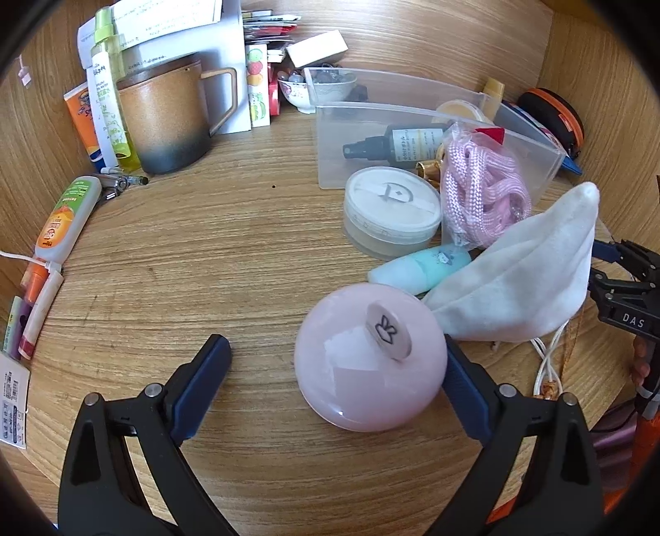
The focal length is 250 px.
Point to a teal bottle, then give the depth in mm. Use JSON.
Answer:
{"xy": [421, 264], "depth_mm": 137}

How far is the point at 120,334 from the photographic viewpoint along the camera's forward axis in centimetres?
11.1

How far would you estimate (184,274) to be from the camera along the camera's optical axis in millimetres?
141

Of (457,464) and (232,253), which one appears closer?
(457,464)

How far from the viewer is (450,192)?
136 millimetres

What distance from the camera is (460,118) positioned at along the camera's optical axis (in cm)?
14.4

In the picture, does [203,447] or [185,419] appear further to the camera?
[203,447]

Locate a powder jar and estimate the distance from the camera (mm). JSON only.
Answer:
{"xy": [392, 206], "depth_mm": 144}

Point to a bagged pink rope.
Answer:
[483,194]

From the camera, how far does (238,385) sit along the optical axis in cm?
10.5

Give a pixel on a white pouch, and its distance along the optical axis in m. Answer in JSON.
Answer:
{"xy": [528, 272], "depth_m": 0.070}

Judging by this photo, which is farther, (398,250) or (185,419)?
(398,250)

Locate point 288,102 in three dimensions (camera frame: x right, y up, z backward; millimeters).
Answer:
(-63, 246, -318)

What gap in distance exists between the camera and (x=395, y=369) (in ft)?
0.263

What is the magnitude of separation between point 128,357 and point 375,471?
0.142m

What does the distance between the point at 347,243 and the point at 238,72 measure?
23.0 cm

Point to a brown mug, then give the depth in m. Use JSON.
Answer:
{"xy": [165, 120], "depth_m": 0.162}

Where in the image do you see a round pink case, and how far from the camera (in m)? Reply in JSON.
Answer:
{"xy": [363, 371], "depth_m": 0.080}

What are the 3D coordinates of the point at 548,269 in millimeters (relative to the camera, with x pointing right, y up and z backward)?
(75, -1, -63)

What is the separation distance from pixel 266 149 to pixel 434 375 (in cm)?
24.5

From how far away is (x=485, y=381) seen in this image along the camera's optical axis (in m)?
0.070

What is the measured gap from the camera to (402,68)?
1.014ft

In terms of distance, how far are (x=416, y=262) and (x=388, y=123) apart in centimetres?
9.5
